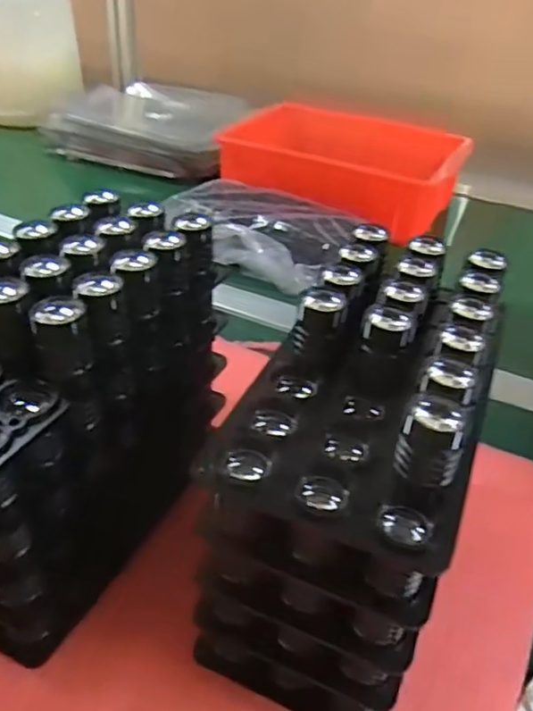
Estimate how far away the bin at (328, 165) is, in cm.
81.0
